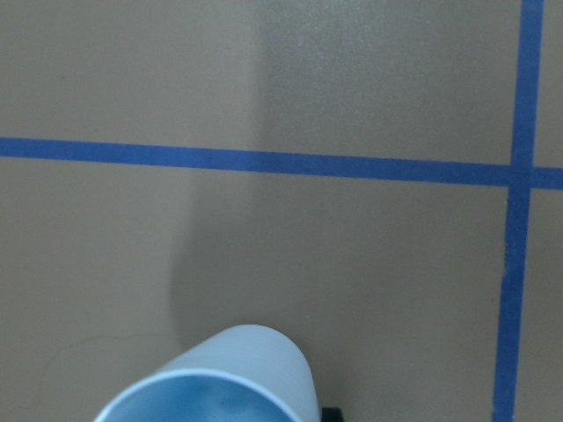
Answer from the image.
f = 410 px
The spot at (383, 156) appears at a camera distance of 19 centimeters.
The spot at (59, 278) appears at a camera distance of 21 centimeters.
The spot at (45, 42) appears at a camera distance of 21 centimeters.
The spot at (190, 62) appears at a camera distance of 20 centimeters.
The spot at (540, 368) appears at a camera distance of 19 centimeters.
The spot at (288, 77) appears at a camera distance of 20 centimeters.
